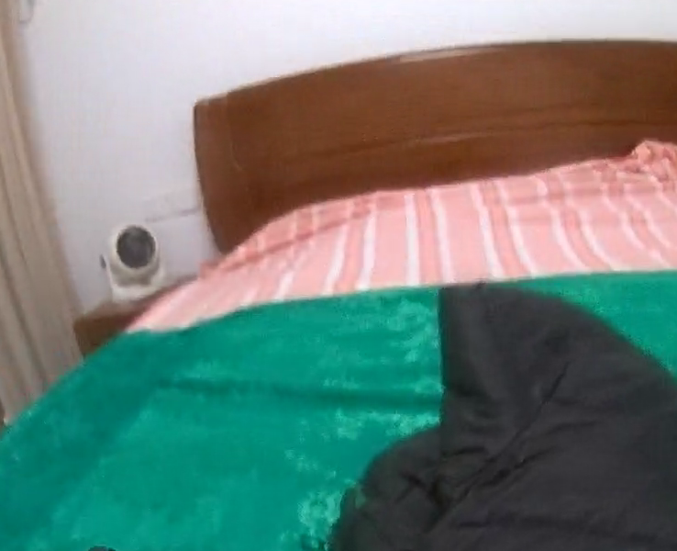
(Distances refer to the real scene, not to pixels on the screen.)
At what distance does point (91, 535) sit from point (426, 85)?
73.90 inches

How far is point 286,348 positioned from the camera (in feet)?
3.18

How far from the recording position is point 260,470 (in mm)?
620

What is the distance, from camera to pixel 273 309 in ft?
3.97

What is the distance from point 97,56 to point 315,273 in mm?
1642

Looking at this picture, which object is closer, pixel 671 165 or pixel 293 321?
pixel 293 321

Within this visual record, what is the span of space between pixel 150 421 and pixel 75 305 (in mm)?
2013

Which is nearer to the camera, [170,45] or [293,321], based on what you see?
[293,321]

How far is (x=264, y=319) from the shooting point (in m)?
1.15

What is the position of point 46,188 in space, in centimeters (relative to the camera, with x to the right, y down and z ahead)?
(-139.0, -47.7, 250.1)

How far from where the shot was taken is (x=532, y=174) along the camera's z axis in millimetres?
1961

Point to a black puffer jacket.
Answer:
[555,491]

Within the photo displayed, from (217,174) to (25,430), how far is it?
1.53 metres

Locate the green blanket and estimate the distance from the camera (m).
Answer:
(206, 482), 0.616 m

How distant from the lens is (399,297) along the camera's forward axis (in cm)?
116.0

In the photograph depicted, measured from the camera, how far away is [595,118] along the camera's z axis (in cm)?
192.8

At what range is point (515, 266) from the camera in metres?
1.33

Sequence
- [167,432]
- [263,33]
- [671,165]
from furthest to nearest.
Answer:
1. [263,33]
2. [671,165]
3. [167,432]

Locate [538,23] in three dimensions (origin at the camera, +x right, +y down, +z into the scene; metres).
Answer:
(0.733, -1.006, 1.975)
